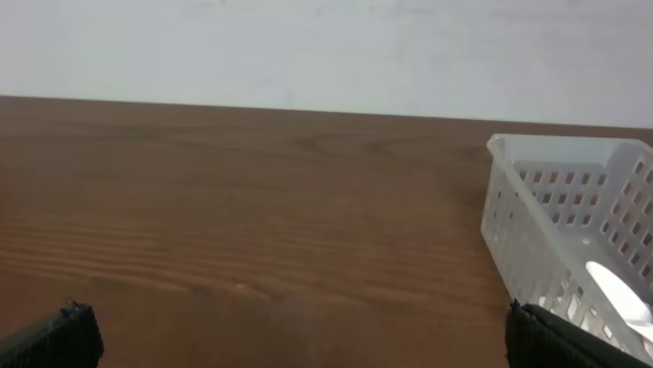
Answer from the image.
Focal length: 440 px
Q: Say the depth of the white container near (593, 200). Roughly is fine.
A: 38 cm.
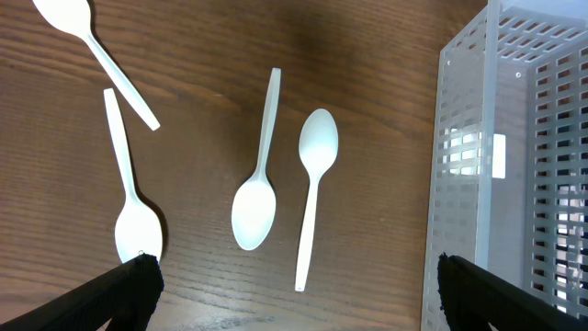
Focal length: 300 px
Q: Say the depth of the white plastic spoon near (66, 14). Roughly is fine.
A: 26 cm.
